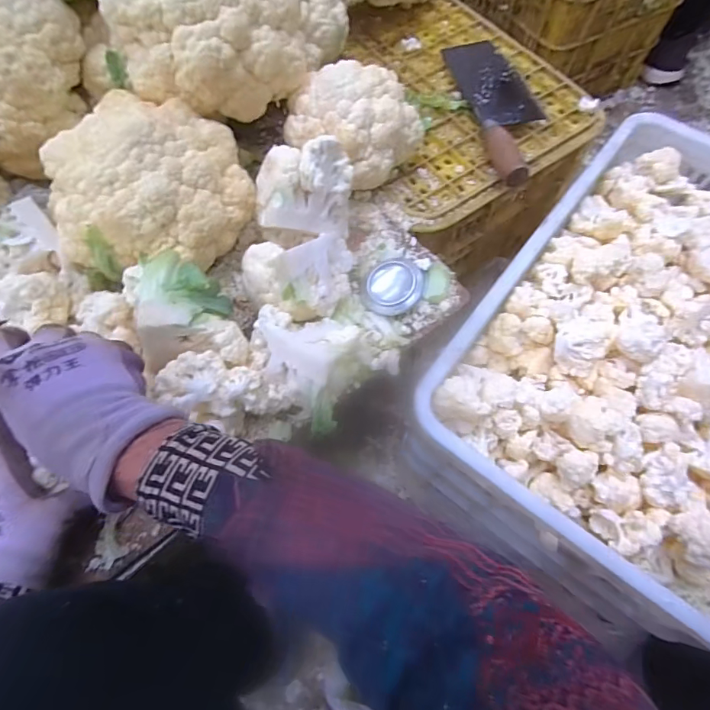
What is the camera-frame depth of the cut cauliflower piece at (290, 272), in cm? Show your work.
Edges: (241, 266), (352, 266)
True size parallel to the image plane ≈ 10.5 cm
Size in pixels = 352 − 241 = 111 px
Focal length ≈ 440 px
Depth = focal length × true size ÷ size in pixels = 440 × 10.5 ÷ 111 = 41.6 cm
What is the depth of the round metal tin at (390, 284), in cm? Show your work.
Edges: (363, 287), (424, 287)
True size parallel to the image plane ≈ 6.3 cm
Size in pixels = 424 − 363 = 61 px
Depth = focal length × true size ÷ size in pixels = 440 × 6.3 ÷ 61 = 45.4 cm
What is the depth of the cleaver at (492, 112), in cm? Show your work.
Edges: (458, 45), (522, 183)
True size parallel to the image plane ≈ 19.6 cm
Size in pixels = √((522 − 458)² + (183 − 45)²) = 152 px
Depth = focal length × true size ÷ size in pixels = 440 × 19.6 ÷ 152 = 56.7 cm
